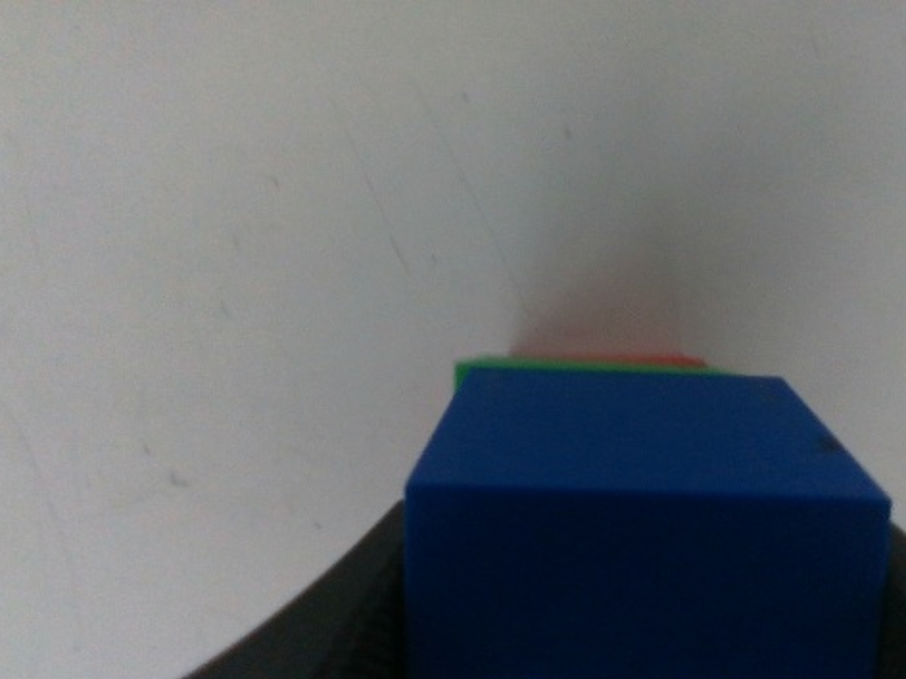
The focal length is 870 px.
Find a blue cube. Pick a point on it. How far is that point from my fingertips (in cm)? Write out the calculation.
Where the fingertips would meet: at (616, 583), depth ≈ 11.9 cm
Blue cube: at (645, 511), depth ≈ 10.0 cm
Forward = object depth − fingertip depth = 10.0 − 11.9 = -1.9 cm
Right of the fingertips ≈ 0.2 cm
Down from the fingertips ≈ -1.3 cm
Straight-line distance = √(forward² + right² + down²) = √((-1.9)² + 0.2² + (-1.3)²) = 2.3 cm
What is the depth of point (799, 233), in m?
0.245
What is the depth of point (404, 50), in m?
0.243
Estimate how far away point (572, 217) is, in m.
0.243
